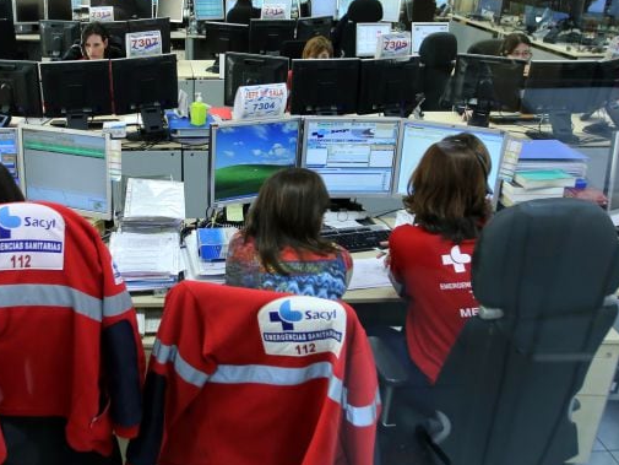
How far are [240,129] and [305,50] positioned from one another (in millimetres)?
2227

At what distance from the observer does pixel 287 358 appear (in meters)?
1.69

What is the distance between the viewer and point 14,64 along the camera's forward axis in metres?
3.91

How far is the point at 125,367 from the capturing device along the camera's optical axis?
1.74 metres

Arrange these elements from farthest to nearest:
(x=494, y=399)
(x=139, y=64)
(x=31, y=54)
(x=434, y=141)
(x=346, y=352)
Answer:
(x=31, y=54)
(x=139, y=64)
(x=434, y=141)
(x=494, y=399)
(x=346, y=352)

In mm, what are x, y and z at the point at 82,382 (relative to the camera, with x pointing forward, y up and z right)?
(1679, -396, -603)

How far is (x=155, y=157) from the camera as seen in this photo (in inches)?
145

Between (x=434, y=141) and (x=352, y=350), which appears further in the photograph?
(x=434, y=141)

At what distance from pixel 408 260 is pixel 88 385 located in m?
1.12

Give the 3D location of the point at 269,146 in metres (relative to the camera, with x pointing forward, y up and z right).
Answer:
(3.01, 0.39, -0.20)

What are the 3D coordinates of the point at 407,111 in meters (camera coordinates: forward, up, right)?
(4.70, 0.84, 0.65)

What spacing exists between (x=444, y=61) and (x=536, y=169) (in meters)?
2.59

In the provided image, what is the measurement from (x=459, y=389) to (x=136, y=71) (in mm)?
3008

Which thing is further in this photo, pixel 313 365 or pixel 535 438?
pixel 535 438

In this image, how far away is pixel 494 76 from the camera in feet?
14.7

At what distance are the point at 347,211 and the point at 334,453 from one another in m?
1.63

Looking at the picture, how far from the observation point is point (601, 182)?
12.0 feet

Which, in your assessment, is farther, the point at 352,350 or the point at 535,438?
the point at 535,438

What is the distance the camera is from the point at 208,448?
1.83 m

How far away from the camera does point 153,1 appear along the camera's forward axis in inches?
346

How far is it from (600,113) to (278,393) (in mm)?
3555

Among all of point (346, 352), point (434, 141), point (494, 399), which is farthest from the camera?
point (434, 141)

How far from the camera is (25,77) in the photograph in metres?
3.93
